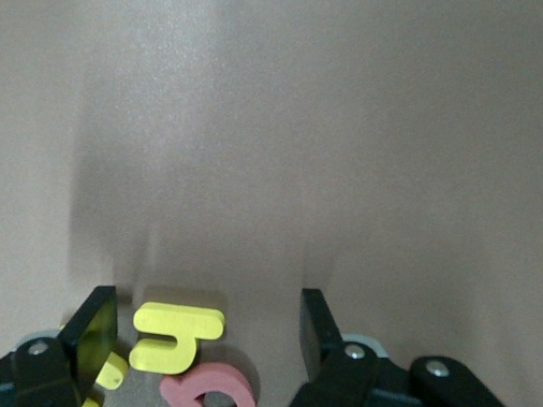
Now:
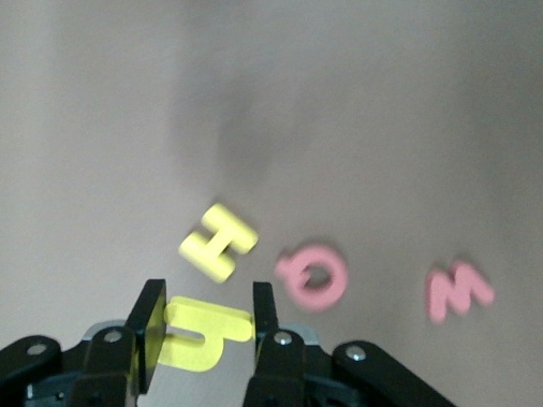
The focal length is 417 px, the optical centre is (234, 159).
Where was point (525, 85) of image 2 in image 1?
[483, 113]
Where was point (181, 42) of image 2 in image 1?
[1, 96]
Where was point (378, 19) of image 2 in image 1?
[268, 40]
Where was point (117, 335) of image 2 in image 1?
on the gripper
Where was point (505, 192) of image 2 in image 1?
[473, 266]
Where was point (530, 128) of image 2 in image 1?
[497, 172]
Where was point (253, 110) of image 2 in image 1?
[107, 181]
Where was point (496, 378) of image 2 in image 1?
out of view
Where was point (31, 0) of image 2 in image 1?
out of view
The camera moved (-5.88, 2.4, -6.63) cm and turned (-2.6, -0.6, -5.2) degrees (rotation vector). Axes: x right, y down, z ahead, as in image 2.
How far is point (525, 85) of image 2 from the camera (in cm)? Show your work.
In image 1: (483, 113)
Lens distortion: small
Without the rotation = (483, 113) rotated by (2.6, 0.6, 5.2) degrees = (494, 117)
Shift in y = 117 − 85 = 32 px
Pixels from centre = 117 − 159 = -42 px
Depth = (focal length × move down − pixels from centre × move ahead) ÷ shift = (417 × 2.4 − (-42) × (-6.63)) ÷ 32 = (1000.8 − 278.46) ÷ 32 = 722.34 ÷ 32 = 22.6 cm
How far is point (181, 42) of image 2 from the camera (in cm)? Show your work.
In image 1: (1, 96)
Lens distortion: small
Without the rotation = (1, 96) rotated by (2.6, 0.6, 5.2) degrees = (12, 56)
Shift in x = 12 − 181 = -169 px
Pixels from centre = 12 − 234 = -222 px
Depth = (focal length × move right − pixels from centre × move ahead) ÷ shift = (417 × (-5.88) − (-222) × (-6.63)) ÷ (-169) = (-2451.96 − 1471.86) ÷ (-169) = -3923.82 ÷ (-169) = 23.2 cm
